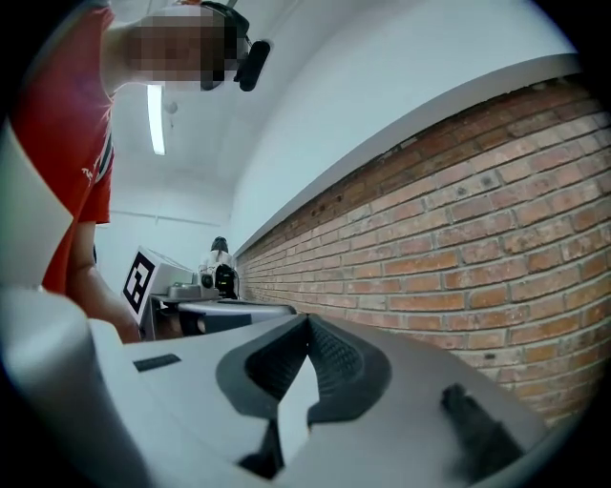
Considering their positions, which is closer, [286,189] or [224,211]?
[286,189]

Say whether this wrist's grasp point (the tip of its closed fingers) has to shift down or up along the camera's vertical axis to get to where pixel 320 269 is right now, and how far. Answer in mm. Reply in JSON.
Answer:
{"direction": "down", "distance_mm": 78}

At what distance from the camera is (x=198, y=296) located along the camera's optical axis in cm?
13.3

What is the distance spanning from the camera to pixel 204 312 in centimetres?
9.6

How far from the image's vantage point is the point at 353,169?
550 mm

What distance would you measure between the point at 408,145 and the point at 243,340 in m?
0.674

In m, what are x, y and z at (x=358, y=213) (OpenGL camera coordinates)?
(0.214, 0.131, -0.582)

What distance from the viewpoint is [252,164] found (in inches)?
68.55

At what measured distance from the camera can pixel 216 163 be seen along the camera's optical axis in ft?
7.669

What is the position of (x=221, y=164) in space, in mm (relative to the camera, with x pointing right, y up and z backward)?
(-1688, 1577, -2393)

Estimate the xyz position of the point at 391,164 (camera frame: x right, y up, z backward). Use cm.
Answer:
(32.2, 30.5, -46.5)

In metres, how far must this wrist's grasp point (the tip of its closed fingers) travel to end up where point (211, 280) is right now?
0.133

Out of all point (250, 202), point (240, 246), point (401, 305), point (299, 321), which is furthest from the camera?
point (240, 246)

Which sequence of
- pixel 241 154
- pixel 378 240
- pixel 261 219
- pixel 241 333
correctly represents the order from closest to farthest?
pixel 241 333 → pixel 378 240 → pixel 261 219 → pixel 241 154

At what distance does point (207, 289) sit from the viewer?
0.154m

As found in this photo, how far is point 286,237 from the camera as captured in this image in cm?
106.1

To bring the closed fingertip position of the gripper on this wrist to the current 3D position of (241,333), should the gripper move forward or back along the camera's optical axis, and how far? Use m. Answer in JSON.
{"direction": "back", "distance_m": 0.039}

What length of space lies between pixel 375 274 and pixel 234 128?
2637 mm

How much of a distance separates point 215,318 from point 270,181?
1.137 metres

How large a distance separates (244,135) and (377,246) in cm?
256.0

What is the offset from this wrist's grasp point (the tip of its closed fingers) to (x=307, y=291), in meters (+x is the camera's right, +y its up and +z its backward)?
(0.009, -0.216, -0.694)

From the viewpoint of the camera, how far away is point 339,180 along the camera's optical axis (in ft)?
2.050

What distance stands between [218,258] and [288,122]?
1.562 metres

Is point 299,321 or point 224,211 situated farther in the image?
point 224,211

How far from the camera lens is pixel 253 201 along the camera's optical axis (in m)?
1.413

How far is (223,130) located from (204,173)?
1261 millimetres

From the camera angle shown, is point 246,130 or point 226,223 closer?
point 246,130
